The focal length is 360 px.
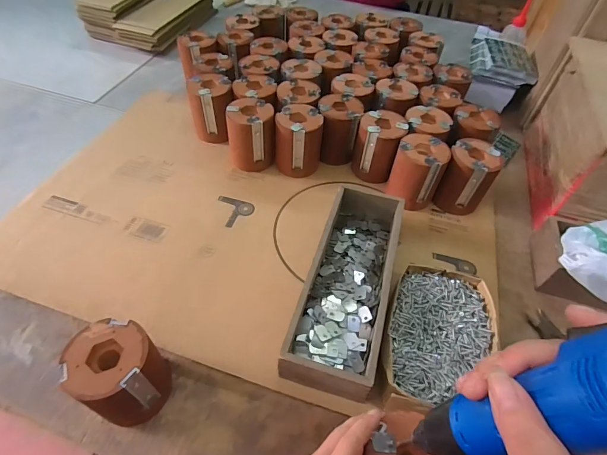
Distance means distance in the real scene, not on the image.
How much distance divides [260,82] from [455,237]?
0.433m

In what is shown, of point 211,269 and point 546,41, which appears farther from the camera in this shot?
point 546,41

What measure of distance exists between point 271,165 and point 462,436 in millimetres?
528

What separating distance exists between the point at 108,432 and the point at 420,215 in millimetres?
514

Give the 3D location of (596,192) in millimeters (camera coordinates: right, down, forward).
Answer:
(410, -49, 504)

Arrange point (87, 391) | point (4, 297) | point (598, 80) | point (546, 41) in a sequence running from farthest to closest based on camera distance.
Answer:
1. point (546, 41)
2. point (598, 80)
3. point (4, 297)
4. point (87, 391)

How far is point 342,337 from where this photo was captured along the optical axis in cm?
40.9

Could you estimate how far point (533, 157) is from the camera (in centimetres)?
69.7

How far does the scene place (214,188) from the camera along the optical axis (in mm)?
612

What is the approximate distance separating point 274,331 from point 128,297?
0.632 ft

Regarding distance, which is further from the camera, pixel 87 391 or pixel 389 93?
pixel 389 93

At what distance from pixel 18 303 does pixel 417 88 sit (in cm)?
71.3

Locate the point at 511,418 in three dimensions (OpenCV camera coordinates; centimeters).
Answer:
(9.5, 8.8, 16.5)

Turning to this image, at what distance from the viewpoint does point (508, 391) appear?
0.559 ft

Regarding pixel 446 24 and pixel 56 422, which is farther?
pixel 446 24

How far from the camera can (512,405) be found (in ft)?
0.547

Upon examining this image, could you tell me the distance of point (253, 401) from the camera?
41.4 cm

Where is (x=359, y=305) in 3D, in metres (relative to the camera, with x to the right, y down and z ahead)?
(0.068, 0.095, 0.439)

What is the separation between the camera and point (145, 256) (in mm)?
507

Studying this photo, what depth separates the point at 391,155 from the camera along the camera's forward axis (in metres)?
0.590

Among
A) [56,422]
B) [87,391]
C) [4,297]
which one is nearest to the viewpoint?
[87,391]

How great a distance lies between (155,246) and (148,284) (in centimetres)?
6.7

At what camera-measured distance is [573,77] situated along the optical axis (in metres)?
0.622
